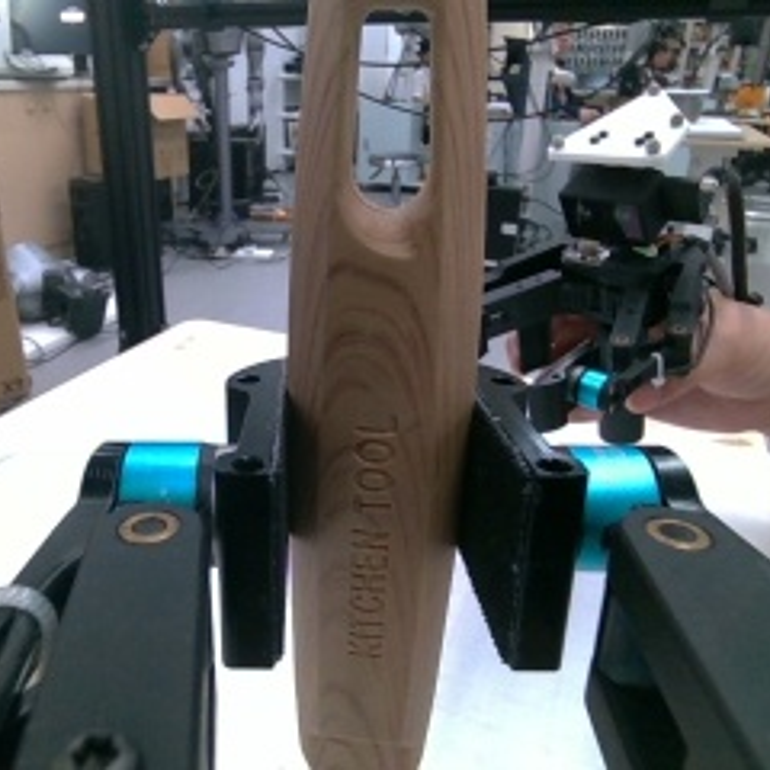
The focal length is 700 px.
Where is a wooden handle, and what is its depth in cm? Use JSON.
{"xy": [383, 322], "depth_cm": 8.6}
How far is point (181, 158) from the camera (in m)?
3.464
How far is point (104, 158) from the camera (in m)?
1.410
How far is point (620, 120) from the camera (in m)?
0.321
